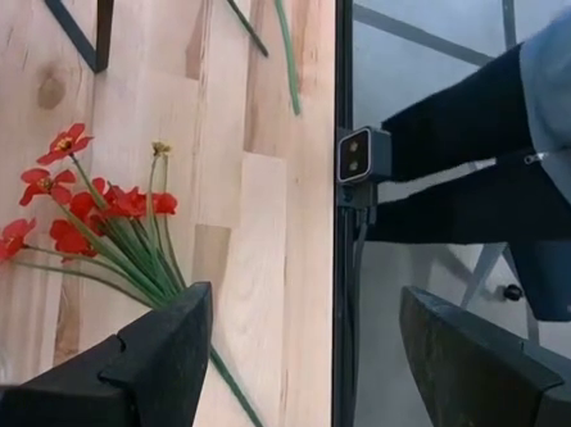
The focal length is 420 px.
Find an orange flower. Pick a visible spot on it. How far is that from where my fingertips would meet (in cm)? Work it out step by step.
Where the fingertips would meet: at (313, 306), depth: about 11.0 cm
Orange flower: at (68, 142), depth: about 25.9 cm
Ahead = object depth - fingertip depth = 25.9 - 11.0 = 14.9 cm
Right of the fingertips: about -13.9 cm
Down from the fingertips: about -7.6 cm
Straight-line distance = sqrt(ahead^2 + right^2 + down^2) = sqrt(14.9^2 + (-13.9)^2 + (-7.6)^2) = 21.7 cm
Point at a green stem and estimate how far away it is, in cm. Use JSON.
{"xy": [290, 59], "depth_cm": 40.4}
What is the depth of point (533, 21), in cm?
210.2
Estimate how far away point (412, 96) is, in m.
1.655
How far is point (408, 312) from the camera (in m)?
0.104
